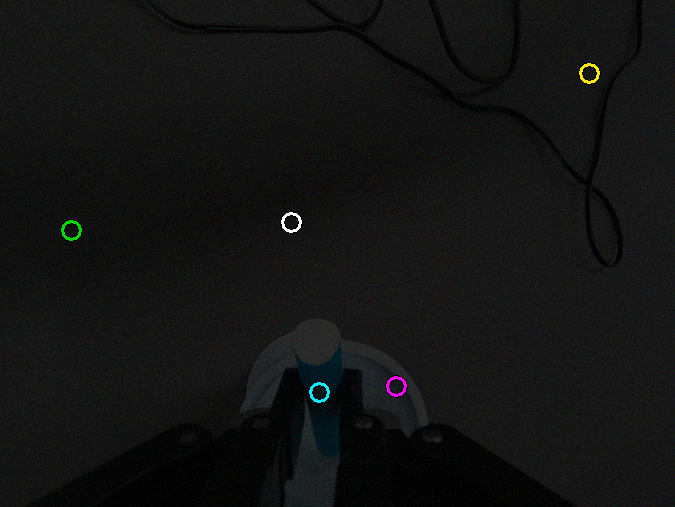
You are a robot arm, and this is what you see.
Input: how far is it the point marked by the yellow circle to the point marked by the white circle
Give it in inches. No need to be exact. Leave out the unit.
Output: 12
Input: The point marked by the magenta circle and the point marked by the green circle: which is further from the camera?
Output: point marked by the green circle
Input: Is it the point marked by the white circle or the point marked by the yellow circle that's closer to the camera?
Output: point marked by the white circle
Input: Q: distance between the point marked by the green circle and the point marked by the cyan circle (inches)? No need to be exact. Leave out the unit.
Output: 8
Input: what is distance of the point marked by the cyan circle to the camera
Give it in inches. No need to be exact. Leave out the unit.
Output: 5
